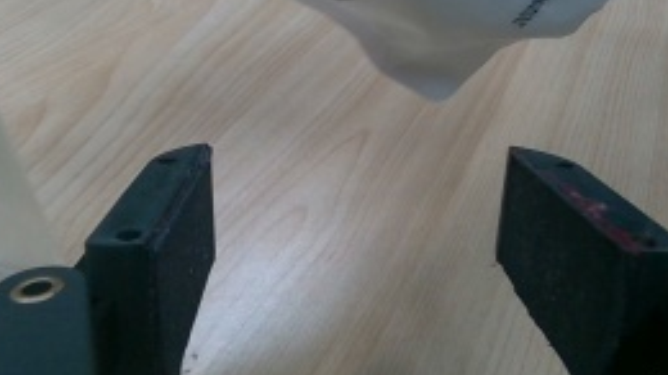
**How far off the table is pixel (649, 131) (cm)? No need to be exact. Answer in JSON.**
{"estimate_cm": 0}

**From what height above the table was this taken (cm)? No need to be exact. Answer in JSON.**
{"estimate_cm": 14}

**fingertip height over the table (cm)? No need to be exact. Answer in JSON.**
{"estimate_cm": 6}

